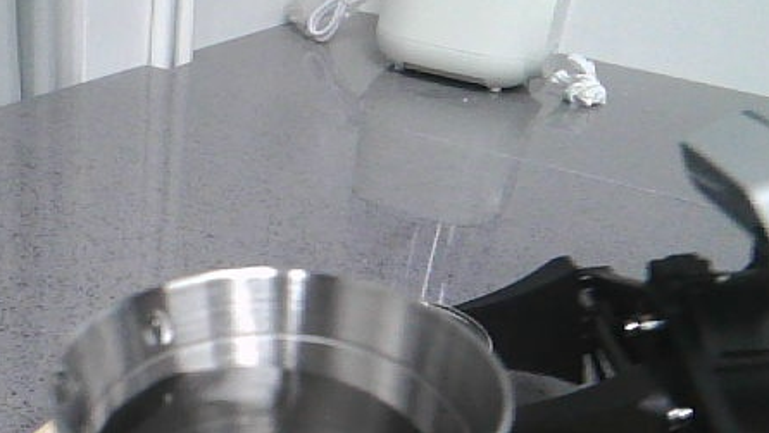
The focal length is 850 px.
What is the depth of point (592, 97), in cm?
101.2
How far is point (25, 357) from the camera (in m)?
0.405
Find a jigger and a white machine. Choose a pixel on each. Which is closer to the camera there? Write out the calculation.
Jigger: at (271, 425), depth ≈ 11.0 cm
White machine: at (473, 7), depth ≈ 96.9 cm
Depths: 11.0 < 96.9
Answer: jigger
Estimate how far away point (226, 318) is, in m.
0.107
